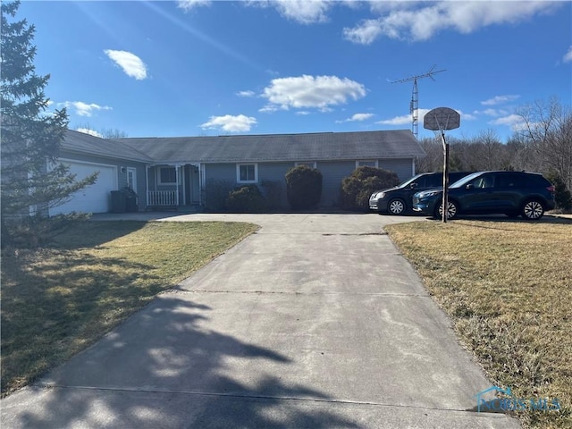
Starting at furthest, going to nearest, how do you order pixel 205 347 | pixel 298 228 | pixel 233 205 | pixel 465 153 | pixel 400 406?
pixel 465 153
pixel 233 205
pixel 298 228
pixel 205 347
pixel 400 406

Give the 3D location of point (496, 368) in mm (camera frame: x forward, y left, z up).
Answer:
(3201, -1758, -1288)

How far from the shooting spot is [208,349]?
3717 millimetres

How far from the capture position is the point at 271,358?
11.4 feet

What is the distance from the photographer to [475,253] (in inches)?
280

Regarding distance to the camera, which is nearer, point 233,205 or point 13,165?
point 13,165

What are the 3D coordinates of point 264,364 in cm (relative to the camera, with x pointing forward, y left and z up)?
(339, 19, -133)

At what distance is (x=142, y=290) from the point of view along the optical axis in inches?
219

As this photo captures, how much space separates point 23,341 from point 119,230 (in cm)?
882

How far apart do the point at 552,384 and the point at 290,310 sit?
2649 mm

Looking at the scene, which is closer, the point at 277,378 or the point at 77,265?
the point at 277,378

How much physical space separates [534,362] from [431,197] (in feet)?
34.1

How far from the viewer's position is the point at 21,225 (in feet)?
28.0

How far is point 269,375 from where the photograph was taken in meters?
3.20

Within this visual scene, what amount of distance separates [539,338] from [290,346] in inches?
93.4

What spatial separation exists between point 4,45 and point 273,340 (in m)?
8.72

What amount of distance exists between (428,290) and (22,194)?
8579mm

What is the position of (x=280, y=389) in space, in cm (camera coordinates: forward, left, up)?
(300, 5, -137)

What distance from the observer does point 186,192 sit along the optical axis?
2328 centimetres

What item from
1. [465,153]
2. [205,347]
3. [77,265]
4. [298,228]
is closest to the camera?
[205,347]

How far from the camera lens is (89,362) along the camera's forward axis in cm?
351

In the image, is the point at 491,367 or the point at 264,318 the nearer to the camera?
the point at 491,367

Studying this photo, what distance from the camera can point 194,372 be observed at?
3289mm
